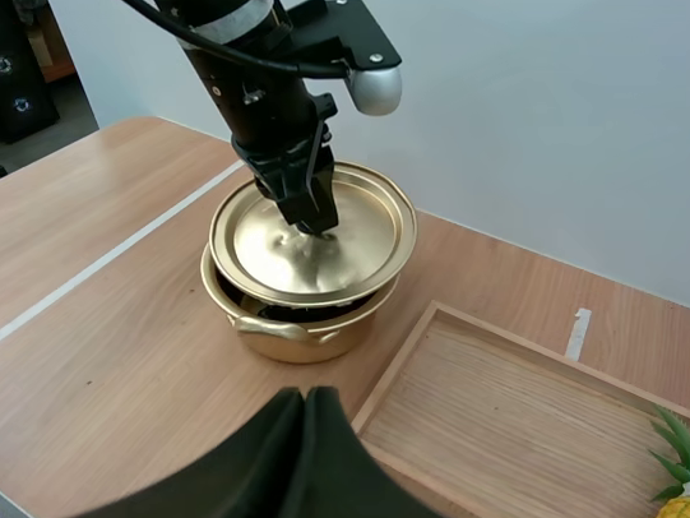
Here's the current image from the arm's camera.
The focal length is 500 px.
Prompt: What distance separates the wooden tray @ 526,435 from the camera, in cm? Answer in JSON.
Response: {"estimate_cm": 36.5}

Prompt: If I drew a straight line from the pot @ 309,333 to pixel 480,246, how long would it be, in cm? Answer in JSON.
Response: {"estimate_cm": 26.5}

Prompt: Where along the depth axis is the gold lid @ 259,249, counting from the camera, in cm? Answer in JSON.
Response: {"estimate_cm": 39.5}

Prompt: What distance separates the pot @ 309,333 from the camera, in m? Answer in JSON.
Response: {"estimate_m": 0.353}

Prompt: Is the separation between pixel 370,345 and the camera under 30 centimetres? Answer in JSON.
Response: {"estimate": false}

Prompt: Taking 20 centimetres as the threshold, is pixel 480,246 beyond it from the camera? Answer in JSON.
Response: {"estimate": true}

